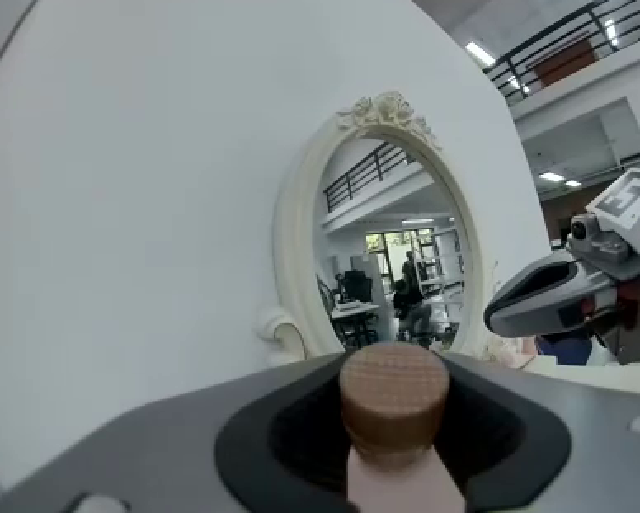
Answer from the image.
What depth would a depth sensor at the camera report for the spot at pixel x=503, y=111? [centimetres]
95.1 centimetres
Can you tell me which is farther away, the spot at pixel x=233, y=345 or the spot at pixel x=429, y=86?
the spot at pixel x=429, y=86
From the camera's viewpoint, is the spot at pixel x=456, y=75 closer in than the spot at pixel x=475, y=205? Reply YES or NO.
NO
depth from camera for the spot at pixel x=525, y=126
[centimetres]
235.7 centimetres
So how far away from us is the spot at pixel x=472, y=157 in this picture? [centimetres]
67.1 centimetres
